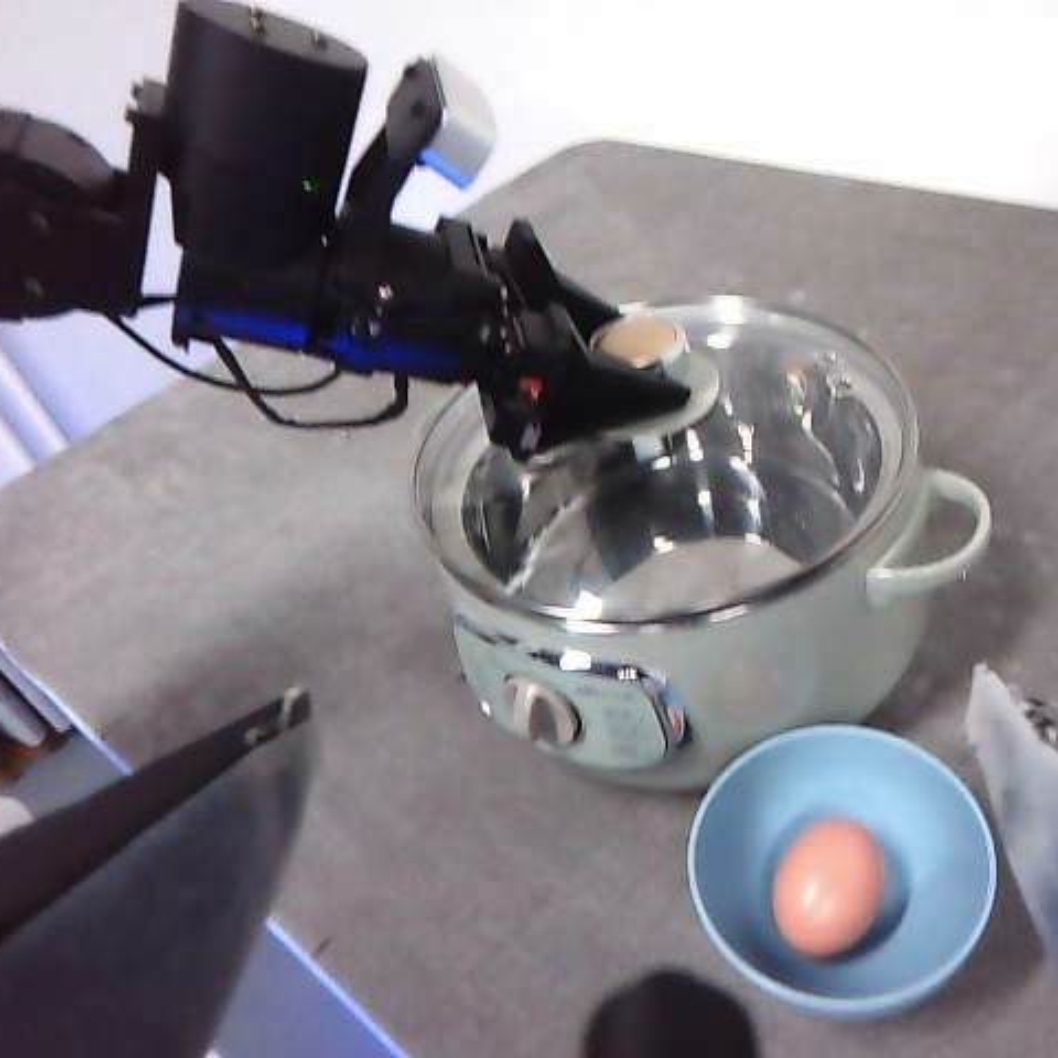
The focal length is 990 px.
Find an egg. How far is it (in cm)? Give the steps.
Location: (827, 882)
Opposite edges: (802, 953), (855, 820)
Apparent size = √((855 − 802)² + (953 − 820)²) = 143 px
Physical size ≈ 5.8 cm
Depth = focal length × physical size / apparent size = 990 × 5.8 / 143 = 40.2 cm
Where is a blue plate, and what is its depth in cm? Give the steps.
Location: (726, 882)
Opposite edges: (736, 761), (951, 976)
Apparent size = √((951 − 736)² + (976 − 761)²) = 304 px
Physical size ≈ 11.9 cm
Depth = focal length × physical size / apparent size = 990 × 11.9 / 304 = 38.8 cm
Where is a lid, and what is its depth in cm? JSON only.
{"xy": [772, 463], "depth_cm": 56.1}
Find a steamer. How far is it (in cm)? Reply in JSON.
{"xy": [814, 640], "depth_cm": 41.8}
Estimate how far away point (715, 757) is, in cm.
44.4
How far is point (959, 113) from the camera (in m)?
0.83
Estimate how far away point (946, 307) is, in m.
0.75
